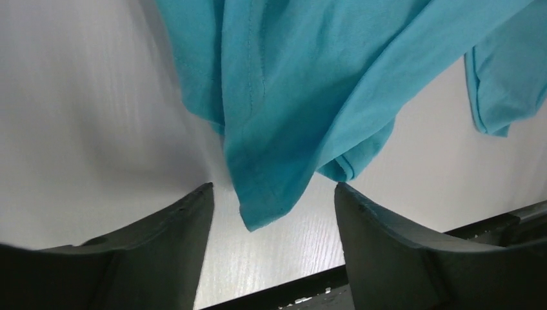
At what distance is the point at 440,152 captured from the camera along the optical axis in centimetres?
23.6

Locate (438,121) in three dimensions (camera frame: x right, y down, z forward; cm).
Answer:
(13.0, -2.7, 22.1)

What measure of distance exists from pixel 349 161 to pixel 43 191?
149 mm

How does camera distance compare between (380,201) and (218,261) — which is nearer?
(218,261)

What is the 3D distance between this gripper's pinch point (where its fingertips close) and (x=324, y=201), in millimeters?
61

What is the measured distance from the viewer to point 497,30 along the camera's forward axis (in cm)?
21.0

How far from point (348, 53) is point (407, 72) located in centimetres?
4.3

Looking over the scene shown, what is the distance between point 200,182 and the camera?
149 mm

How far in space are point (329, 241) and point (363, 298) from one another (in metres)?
0.12

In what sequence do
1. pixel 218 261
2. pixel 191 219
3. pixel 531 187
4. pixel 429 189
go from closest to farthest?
pixel 191 219, pixel 218 261, pixel 429 189, pixel 531 187

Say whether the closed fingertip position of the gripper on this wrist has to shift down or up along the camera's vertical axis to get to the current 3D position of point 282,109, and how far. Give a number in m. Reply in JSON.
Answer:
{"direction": "up", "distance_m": 0.042}

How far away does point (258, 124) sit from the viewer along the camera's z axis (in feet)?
0.45

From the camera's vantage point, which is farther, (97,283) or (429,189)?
(429,189)

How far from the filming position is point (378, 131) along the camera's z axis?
0.538 ft

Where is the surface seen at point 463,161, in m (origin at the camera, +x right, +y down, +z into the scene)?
(0.176, 0.006, 0.258)

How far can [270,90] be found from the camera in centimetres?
13.3

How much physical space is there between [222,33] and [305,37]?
3.9 centimetres

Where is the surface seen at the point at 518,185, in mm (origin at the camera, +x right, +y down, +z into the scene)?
(294, 36, 331)

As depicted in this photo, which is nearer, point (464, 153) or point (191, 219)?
point (191, 219)

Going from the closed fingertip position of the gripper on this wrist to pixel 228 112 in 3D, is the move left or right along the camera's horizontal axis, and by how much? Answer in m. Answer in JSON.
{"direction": "left", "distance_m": 0.020}

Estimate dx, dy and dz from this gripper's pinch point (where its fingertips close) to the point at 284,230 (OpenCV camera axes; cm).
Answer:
(0.8, 3.2, 4.0)

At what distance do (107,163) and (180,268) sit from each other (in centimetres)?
6.3

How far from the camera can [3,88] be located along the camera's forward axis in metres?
0.10

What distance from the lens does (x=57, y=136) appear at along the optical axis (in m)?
0.11

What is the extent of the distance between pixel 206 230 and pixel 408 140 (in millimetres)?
164

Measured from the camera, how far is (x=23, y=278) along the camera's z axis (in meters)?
0.04

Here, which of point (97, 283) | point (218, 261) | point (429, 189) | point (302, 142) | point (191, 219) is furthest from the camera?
point (429, 189)
